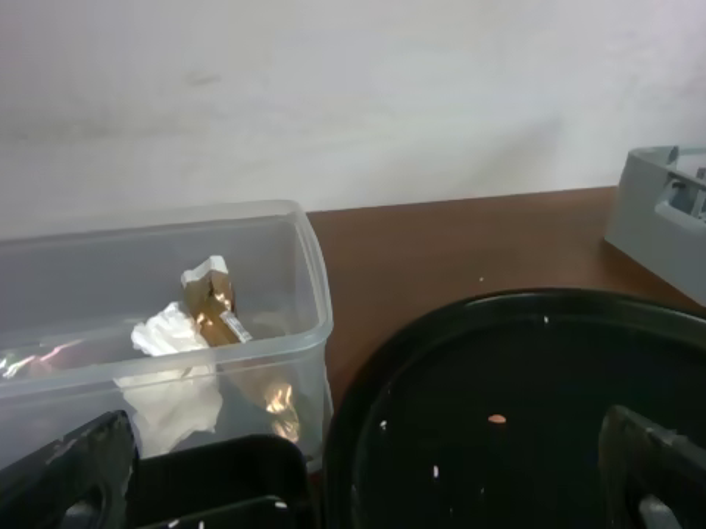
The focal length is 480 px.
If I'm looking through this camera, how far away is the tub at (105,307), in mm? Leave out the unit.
397
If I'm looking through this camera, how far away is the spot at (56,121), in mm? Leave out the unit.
534
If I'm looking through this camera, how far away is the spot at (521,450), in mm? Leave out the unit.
294
